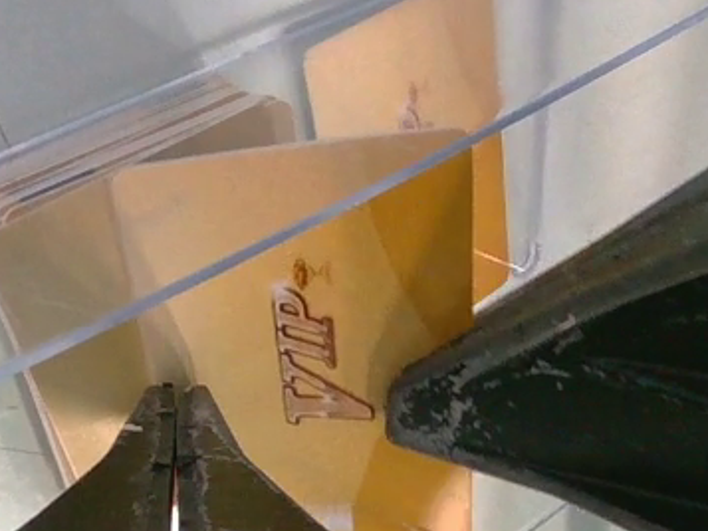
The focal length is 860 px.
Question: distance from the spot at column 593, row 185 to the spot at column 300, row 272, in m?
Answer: 0.144 metres

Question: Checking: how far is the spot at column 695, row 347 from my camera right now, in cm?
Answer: Maybe 12.0 centimetres.

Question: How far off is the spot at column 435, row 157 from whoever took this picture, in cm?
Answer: Roughly 13.3 centimetres.

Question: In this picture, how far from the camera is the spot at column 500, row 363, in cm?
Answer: Close to 13.4 centimetres.

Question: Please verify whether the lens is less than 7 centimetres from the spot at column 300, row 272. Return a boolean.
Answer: False

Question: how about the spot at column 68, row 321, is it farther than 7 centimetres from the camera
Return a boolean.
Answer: True

